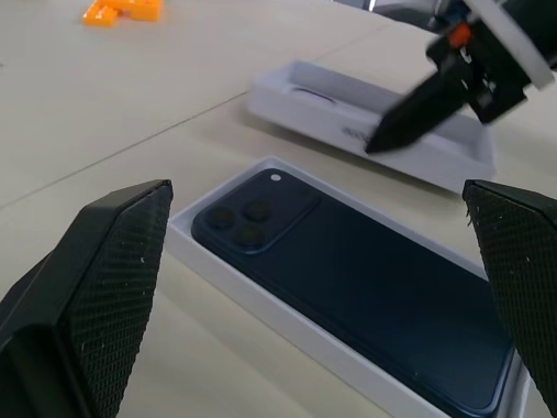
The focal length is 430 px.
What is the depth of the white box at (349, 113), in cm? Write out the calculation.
Physical size ≈ 16.4 cm
Opposite edges: (257, 80), (494, 166)
Size in the image = √((494 − 257)² + (166 − 80)²) = 252 px
Distance from the camera = focal length × physical size / size in the image = 430 × 16.4 / 252 = 28.0 cm
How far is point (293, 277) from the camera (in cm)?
19.7
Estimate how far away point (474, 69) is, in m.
0.23
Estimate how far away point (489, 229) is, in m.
0.09
